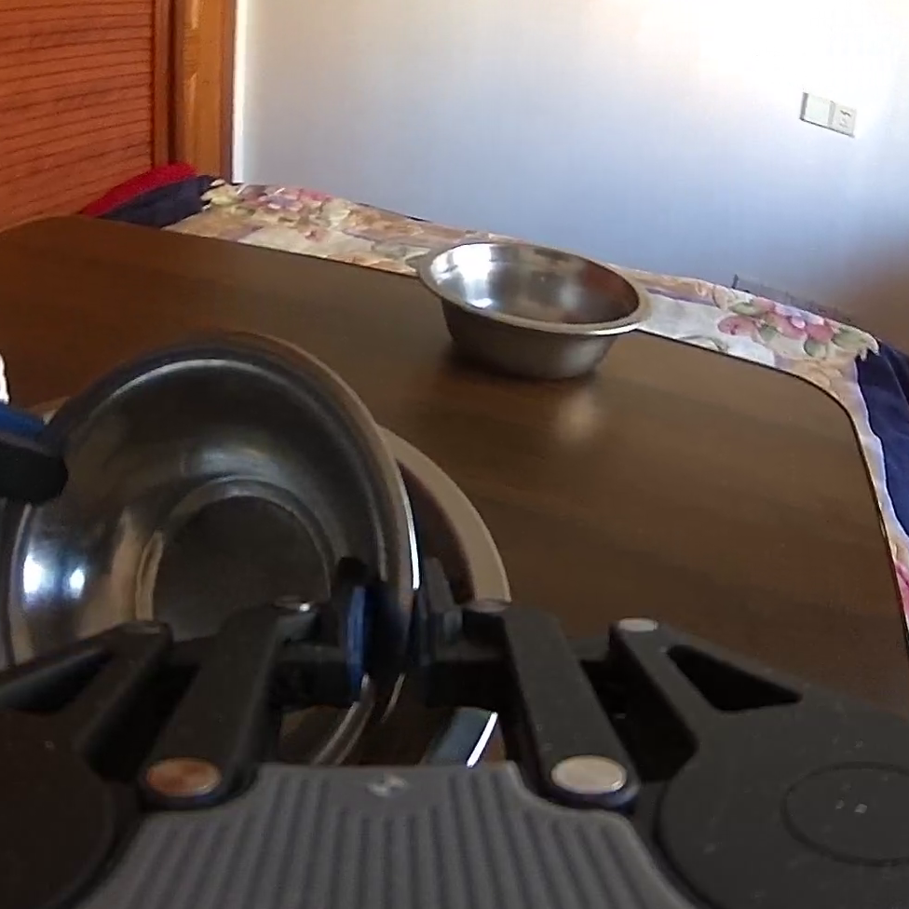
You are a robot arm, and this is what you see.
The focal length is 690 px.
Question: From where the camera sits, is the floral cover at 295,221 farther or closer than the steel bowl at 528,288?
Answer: Farther.

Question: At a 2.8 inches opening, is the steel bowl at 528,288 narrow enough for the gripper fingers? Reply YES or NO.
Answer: NO.

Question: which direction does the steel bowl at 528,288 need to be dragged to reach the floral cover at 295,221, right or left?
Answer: Left.

